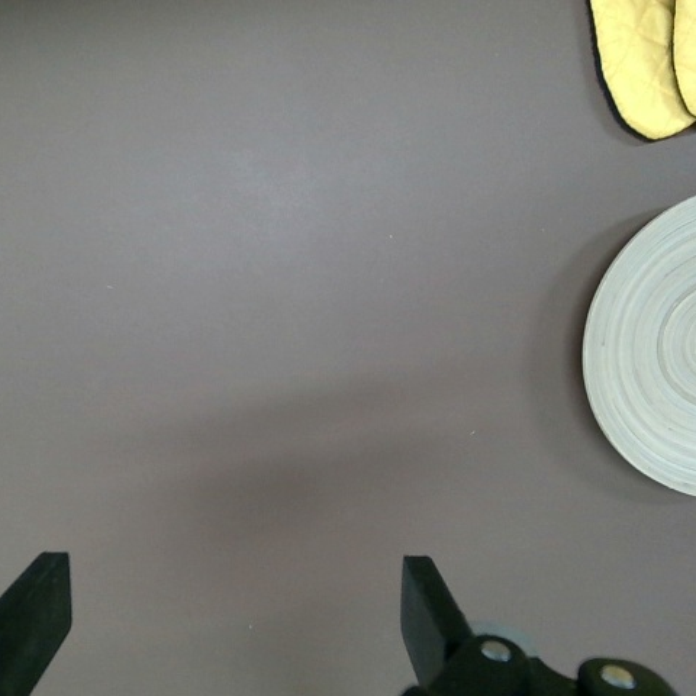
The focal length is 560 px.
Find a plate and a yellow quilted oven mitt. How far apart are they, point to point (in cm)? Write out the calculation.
Plate: at (657, 344), depth: about 53.0 cm
Yellow quilted oven mitt: at (632, 28), depth: about 49.7 cm
Offset in the image plane: about 28.5 cm
Depth offset = 53.0 - 49.7 = 3.3 cm
Straight-line distance = sqrt(offset in the image plane^2 + depth offset^2) = sqrt(28.5^2 + 3.3^2) = 28.7 cm
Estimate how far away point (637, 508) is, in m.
0.572
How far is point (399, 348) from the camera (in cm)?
55.7
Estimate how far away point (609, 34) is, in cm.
50.3
